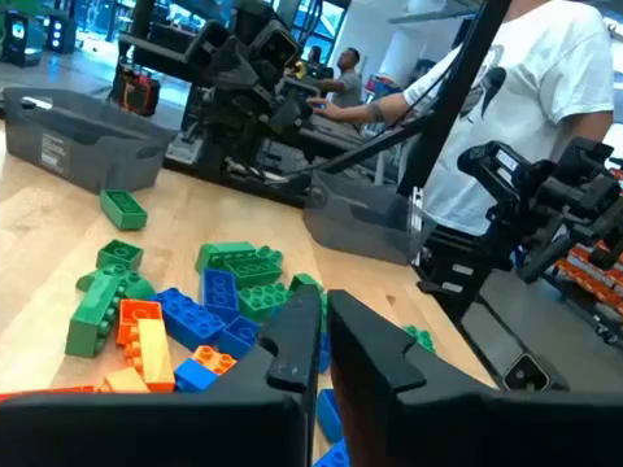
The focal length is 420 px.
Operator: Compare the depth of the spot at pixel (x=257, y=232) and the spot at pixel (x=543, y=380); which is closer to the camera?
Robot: The spot at pixel (x=543, y=380).
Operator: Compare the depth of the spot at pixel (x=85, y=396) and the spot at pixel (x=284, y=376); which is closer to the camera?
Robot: The spot at pixel (x=85, y=396).
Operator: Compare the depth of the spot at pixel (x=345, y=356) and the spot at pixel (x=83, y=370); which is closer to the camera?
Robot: The spot at pixel (x=345, y=356).
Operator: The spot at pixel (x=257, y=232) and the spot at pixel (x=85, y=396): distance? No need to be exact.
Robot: 53 cm.
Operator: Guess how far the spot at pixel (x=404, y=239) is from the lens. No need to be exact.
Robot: 68 cm.
